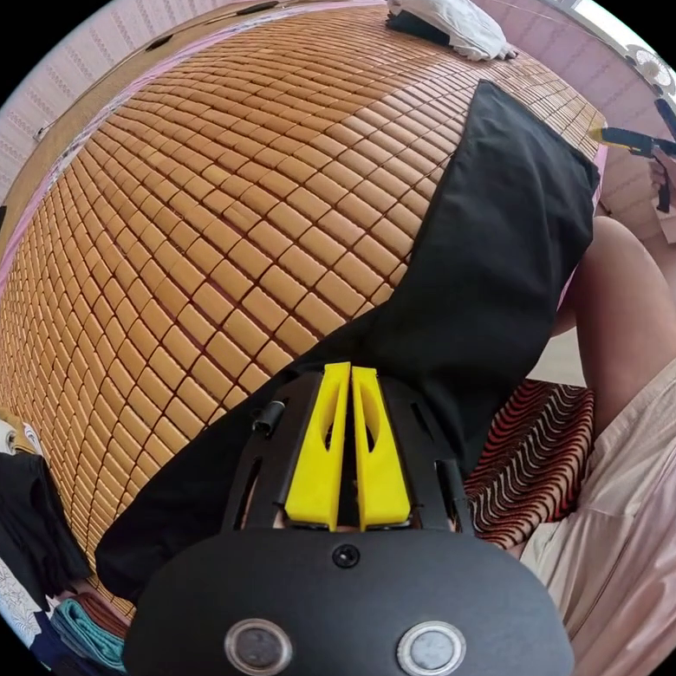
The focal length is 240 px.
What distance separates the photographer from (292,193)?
222mm

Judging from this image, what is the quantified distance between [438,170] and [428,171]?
1.2 cm

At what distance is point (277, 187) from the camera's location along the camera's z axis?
0.223m

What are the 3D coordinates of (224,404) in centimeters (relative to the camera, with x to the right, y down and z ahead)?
(-10.1, 5.6, 19.8)

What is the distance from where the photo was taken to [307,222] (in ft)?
0.714

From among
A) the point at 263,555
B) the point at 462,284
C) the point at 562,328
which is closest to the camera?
the point at 263,555

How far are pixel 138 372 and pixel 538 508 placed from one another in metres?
0.481

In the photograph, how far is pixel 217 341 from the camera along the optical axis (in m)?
0.203

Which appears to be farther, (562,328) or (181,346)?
(562,328)

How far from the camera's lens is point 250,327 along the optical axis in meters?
0.205

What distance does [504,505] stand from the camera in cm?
22.2

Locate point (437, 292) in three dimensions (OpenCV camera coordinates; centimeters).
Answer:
(8.0, -3.8, 18.6)

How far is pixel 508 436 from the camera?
30.0 cm

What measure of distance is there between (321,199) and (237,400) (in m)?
0.204

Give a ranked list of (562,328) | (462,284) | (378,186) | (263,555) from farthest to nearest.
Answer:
(562,328) > (378,186) > (462,284) > (263,555)

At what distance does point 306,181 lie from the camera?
224 millimetres

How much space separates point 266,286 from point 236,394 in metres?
0.097

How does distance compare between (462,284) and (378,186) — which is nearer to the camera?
(462,284)

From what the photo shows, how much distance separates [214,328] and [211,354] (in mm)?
22

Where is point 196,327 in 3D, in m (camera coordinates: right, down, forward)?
(-0.130, -0.012, 0.203)

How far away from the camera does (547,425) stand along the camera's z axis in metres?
0.251

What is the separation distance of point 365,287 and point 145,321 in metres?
0.220

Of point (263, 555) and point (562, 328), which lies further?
point (562, 328)
